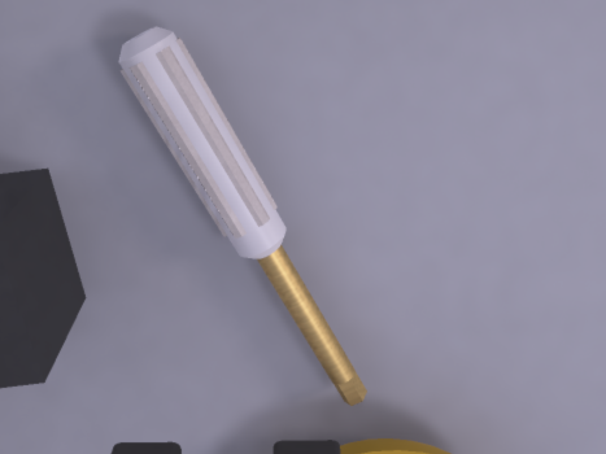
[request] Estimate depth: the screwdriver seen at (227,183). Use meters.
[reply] 0.181
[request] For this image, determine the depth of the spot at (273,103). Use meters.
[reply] 0.189
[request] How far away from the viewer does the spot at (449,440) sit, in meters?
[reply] 0.241
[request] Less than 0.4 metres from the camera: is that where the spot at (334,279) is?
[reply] yes
